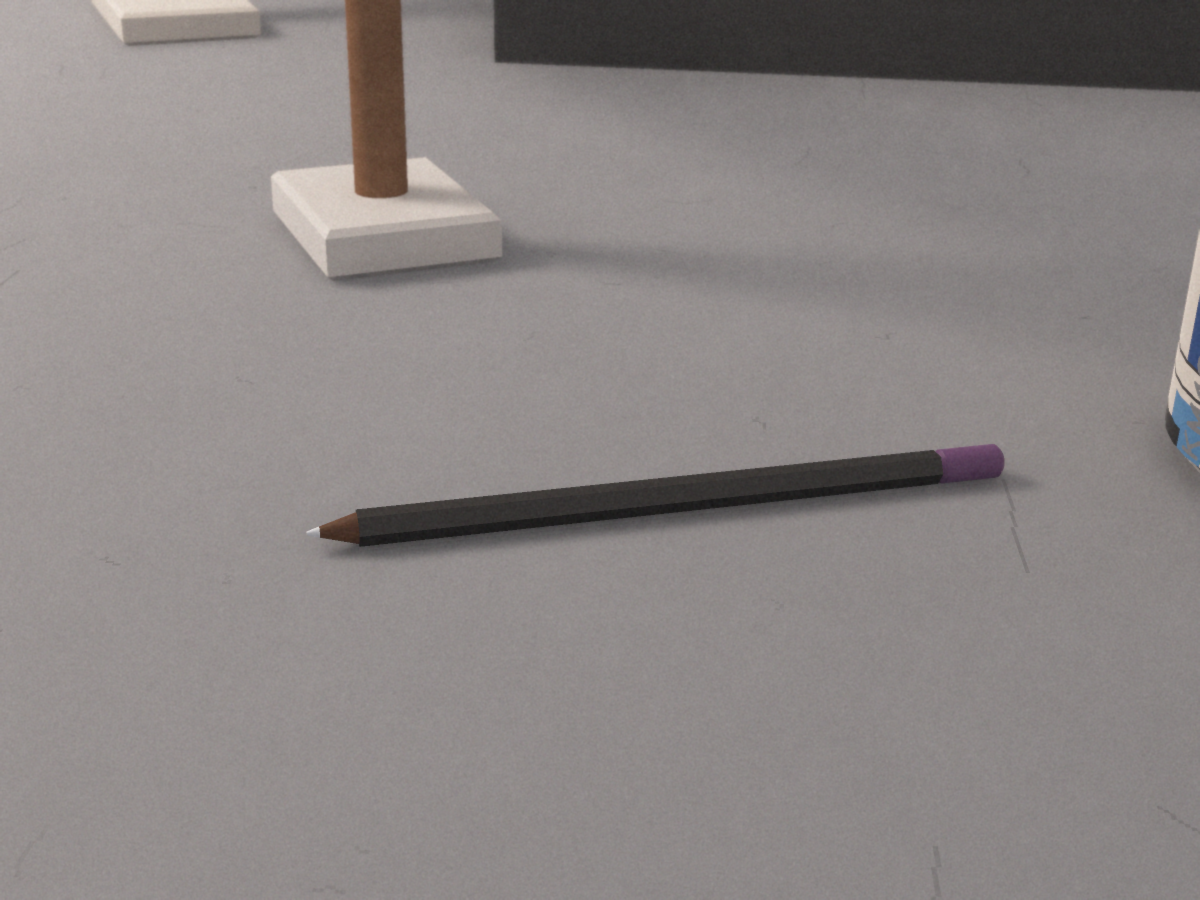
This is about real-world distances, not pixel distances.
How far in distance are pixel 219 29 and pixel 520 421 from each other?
45.9 centimetres

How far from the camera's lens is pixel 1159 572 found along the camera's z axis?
303 millimetres

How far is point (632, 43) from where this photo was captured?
70.3 centimetres

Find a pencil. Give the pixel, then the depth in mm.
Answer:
[661, 495], 317 mm

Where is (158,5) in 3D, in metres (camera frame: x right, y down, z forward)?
(-0.209, -0.210, 0.747)

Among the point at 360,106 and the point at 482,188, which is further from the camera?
the point at 482,188

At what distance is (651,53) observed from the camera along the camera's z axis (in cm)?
70.4

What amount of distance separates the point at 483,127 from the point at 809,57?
171 millimetres

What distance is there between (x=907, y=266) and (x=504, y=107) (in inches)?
9.08

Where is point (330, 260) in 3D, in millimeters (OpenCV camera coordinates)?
(-75, -53, 440)

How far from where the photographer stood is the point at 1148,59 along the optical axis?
680mm

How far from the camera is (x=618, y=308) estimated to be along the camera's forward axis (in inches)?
16.88

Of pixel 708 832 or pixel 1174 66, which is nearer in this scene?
pixel 708 832

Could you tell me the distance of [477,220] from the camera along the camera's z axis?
454 mm

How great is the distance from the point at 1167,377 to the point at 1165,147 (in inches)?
9.36

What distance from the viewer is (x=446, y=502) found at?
0.309 m

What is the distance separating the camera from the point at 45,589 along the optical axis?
29.0cm

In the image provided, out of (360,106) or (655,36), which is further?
(655,36)
